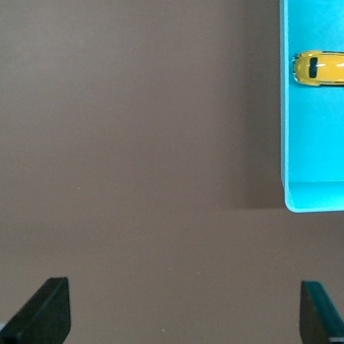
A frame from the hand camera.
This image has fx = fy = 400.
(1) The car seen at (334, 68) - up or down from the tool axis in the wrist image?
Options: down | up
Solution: up
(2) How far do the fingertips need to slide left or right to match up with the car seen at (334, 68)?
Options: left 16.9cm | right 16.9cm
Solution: right 16.9cm
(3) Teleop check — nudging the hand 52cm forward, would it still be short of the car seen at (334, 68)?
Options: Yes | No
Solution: No
